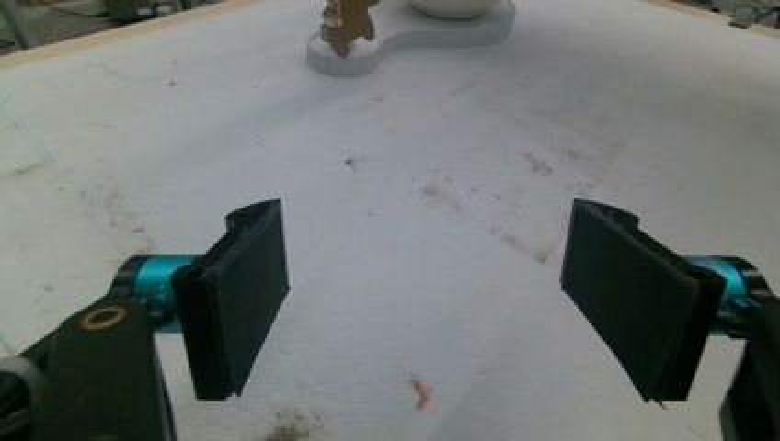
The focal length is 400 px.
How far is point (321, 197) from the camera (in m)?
0.215
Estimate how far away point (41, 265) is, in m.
0.174
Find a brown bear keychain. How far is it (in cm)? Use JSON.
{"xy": [348, 24], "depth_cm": 28.3}
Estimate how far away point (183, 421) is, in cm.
13.5
